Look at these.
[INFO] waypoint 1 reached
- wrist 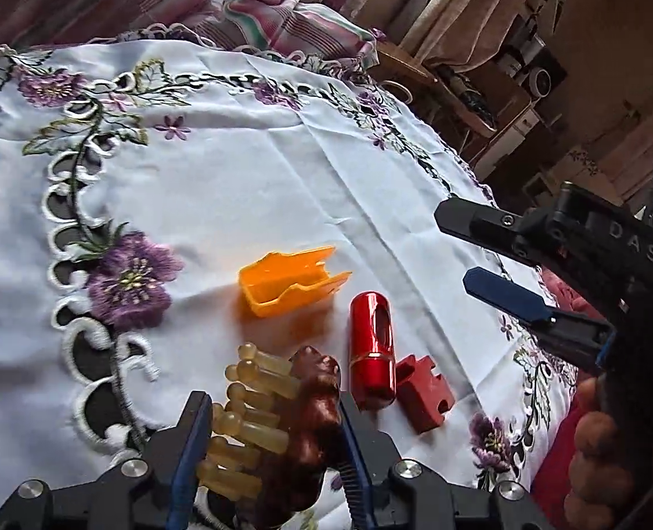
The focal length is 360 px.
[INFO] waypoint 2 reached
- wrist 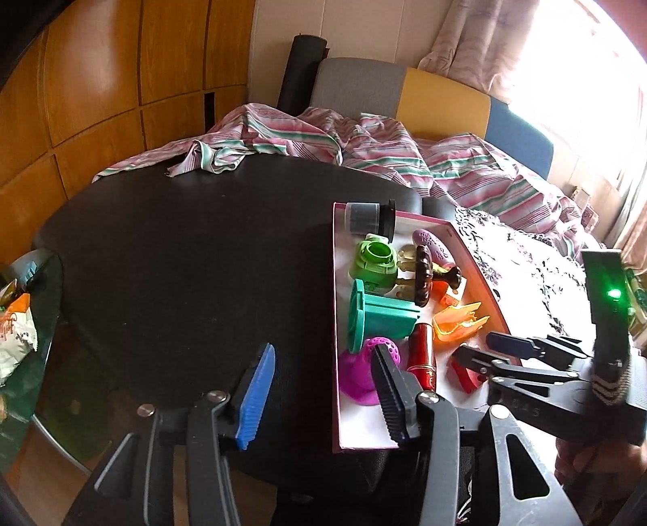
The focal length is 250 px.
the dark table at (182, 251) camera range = 28.3 cm
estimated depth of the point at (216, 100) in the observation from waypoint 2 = 89.0 cm
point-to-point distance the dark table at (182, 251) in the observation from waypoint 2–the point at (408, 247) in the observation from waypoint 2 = 29.9 cm
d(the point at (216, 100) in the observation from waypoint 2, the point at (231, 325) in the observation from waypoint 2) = 121.9 cm
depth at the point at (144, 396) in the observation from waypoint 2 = 15.8 cm
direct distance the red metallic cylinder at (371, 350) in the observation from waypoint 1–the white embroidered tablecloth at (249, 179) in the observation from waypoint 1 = 14.9 cm
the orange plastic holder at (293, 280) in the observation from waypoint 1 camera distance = 18.9 cm
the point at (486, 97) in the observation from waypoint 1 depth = 165.1 cm
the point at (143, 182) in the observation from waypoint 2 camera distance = 42.1 cm
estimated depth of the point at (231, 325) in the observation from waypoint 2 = 22.1 cm
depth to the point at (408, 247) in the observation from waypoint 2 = 32.1 cm
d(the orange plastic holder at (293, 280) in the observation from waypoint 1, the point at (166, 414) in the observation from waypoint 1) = 9.4 cm
